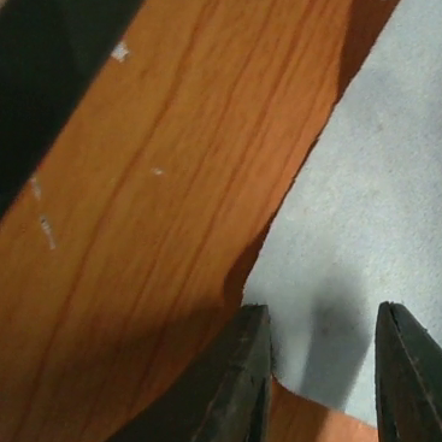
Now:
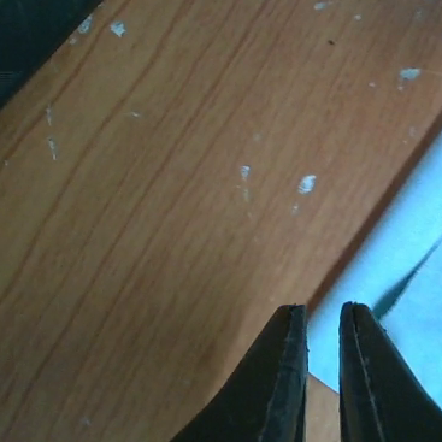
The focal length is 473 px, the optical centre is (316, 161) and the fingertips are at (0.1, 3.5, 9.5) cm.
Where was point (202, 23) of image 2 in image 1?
[235, 32]
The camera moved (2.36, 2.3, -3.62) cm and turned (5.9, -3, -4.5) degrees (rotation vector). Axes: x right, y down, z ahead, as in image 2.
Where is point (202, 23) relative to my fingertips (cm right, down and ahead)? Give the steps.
Same point in image 1: (235, 32)
Lens distortion: small
Corrected for the turn = (235, 32) rotated by (-5.9, 3, 4.5) degrees = (270, 79)
Shift in x = 270 - 202 = 68 px
Pixels from centre = 270 - 316 = -46 px
Depth = (focal length × move right - pixels from centre × move ahead) / shift = (473 × 2.36 - (-46) × (-3.62)) / 68 = (1116.28 - 166.52) / 68 = 949.76 / 68 = 14.0 cm
Right of the camera = (x - centre x) × depth / focal length = (202 - 316) × 14.0 / 473 = -3.4 cm
Down from the camera = (y - centre y) × depth / focal length = (23 - 161) × 14.0 / 473 = -4.1 cm
Offset = (right, down, depth) - fingertips = (-3.4, -4.1, 14.0) - (0.1, 3.5, 9.5) = (-3.5, -7.6, 4.5) cm
If I closed now, would that point be between the fingertips? no
